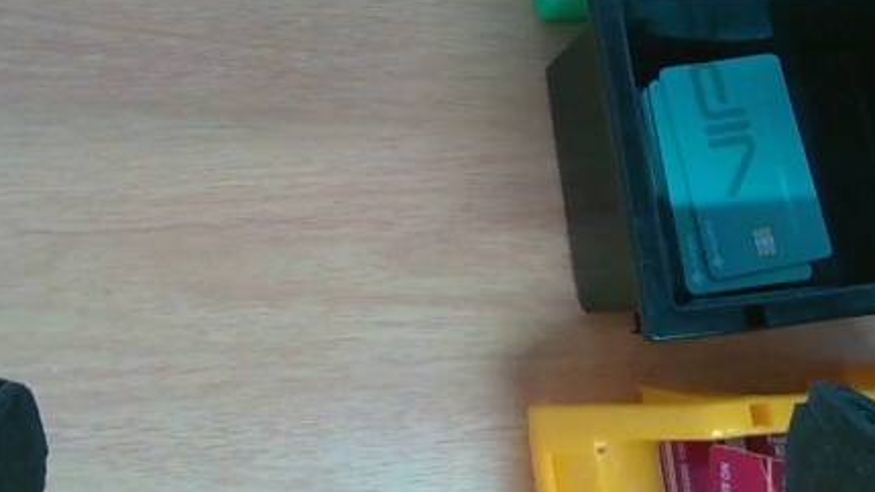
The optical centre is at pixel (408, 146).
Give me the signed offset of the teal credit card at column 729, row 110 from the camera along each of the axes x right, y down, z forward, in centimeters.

(13.0, -1.4, 32.1)

